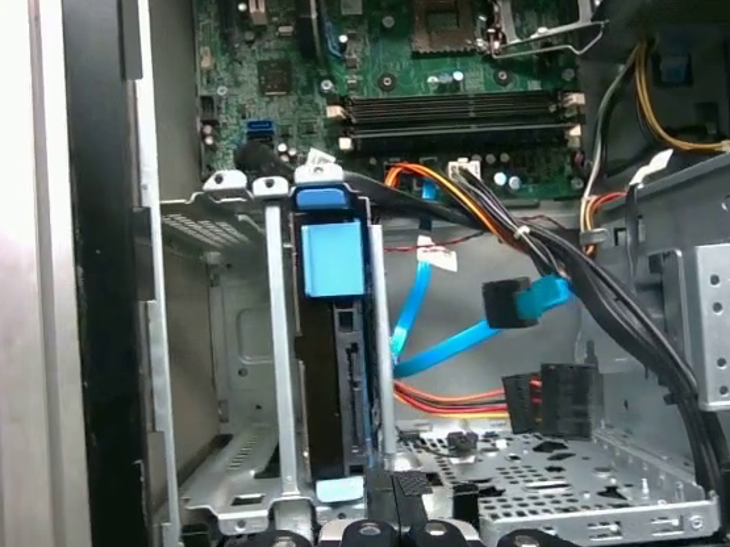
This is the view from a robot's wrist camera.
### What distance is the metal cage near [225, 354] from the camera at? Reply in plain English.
In this image, the depth of the metal cage near [225, 354] is roughly 0.337 m.

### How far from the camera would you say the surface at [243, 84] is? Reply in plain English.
The z-distance from the camera to the surface at [243, 84] is 0.335 m.

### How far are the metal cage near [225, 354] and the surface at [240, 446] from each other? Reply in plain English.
The distance from the metal cage near [225, 354] to the surface at [240, 446] is 0.079 m.

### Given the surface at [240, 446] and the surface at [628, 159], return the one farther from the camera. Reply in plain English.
Of the surface at [240, 446] and the surface at [628, 159], the more distant from the viewpoint is the surface at [628, 159].

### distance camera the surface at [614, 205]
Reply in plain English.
The image puts the surface at [614, 205] at a depth of 0.299 m.

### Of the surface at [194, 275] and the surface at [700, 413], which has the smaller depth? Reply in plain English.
Between the surface at [194, 275] and the surface at [700, 413], the one more in the foreground is the surface at [700, 413].

